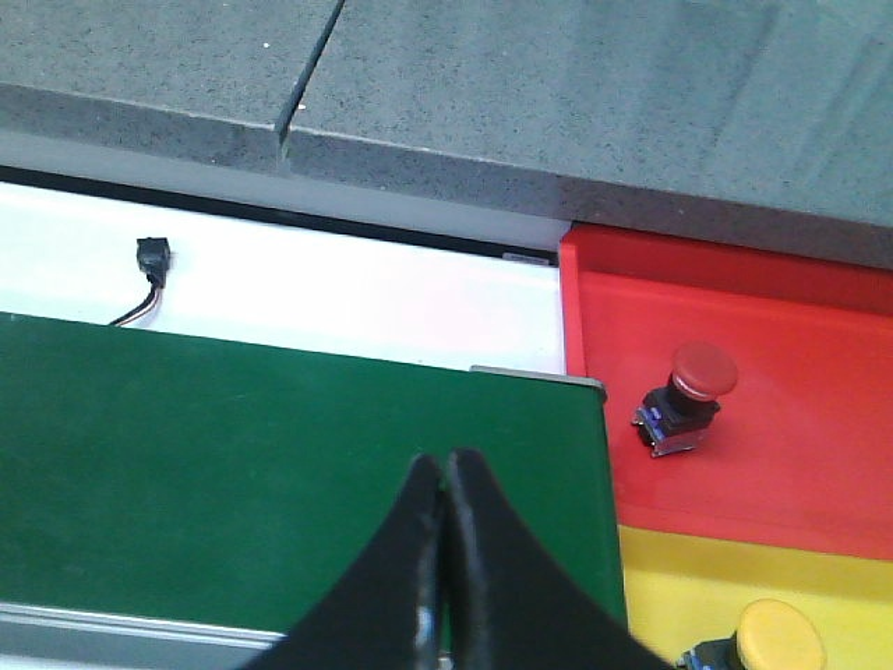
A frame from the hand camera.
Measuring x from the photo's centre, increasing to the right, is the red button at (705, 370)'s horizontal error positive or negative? Positive.
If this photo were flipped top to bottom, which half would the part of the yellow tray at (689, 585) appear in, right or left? Right.
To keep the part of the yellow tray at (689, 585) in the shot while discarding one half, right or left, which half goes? Left.
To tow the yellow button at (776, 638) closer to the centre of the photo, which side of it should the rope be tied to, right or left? Left.
